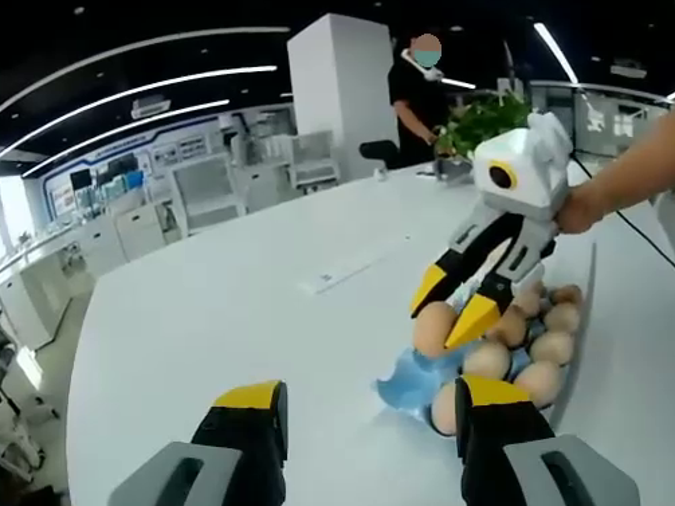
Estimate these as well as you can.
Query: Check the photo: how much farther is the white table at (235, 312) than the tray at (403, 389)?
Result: 19.1 centimetres
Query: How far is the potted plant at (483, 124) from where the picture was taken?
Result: 71.3 centimetres
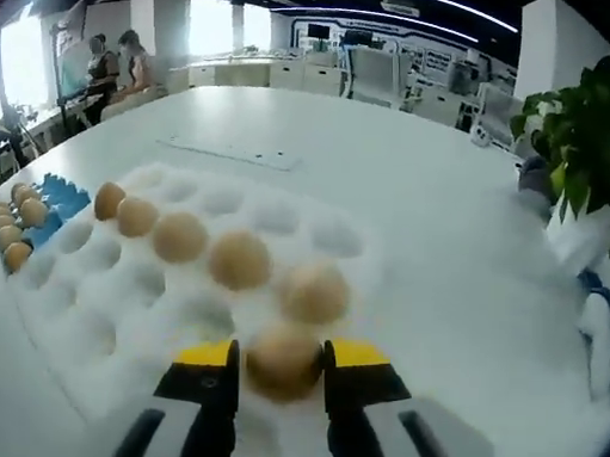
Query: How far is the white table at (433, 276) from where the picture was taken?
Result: 21.0 centimetres
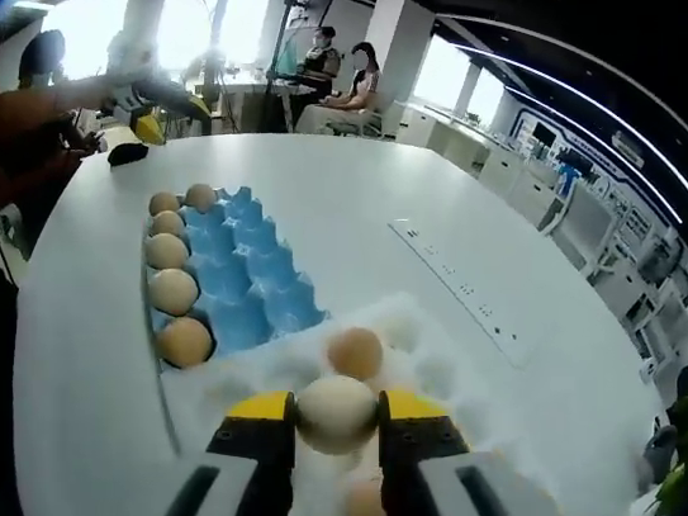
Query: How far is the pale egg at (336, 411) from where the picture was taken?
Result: 9.2 centimetres
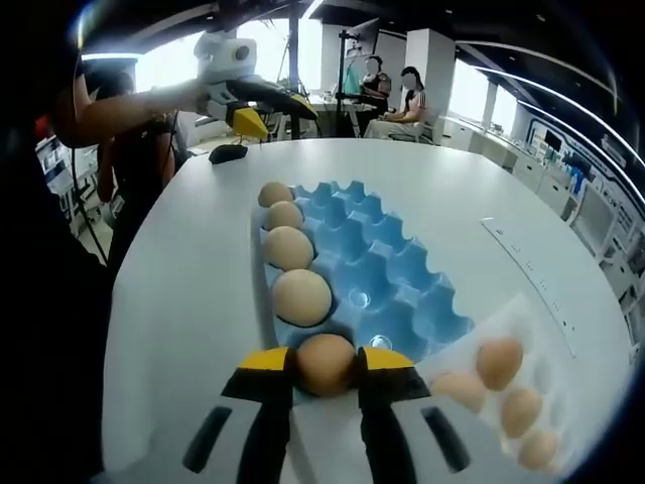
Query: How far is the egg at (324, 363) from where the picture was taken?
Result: 9.6 centimetres
